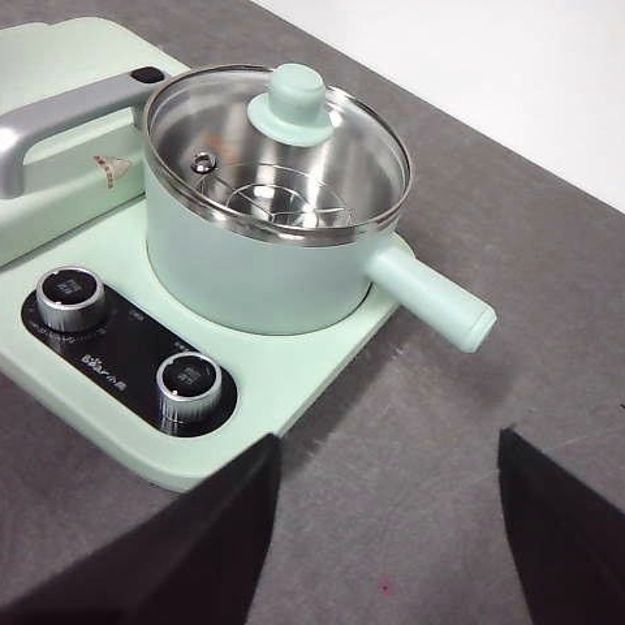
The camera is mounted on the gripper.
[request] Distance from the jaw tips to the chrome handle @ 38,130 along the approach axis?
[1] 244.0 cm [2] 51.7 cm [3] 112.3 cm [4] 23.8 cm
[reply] 4
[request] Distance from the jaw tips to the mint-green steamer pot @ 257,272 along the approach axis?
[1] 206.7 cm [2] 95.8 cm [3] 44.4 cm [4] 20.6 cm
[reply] 4
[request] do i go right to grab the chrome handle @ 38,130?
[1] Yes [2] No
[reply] 2
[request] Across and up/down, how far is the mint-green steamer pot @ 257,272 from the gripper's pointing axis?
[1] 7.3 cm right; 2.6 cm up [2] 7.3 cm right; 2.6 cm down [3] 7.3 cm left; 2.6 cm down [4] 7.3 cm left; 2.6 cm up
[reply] 3
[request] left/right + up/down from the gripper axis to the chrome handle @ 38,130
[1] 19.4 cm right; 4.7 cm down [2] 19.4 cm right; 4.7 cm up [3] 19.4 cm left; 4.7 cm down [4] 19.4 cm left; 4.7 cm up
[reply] 4
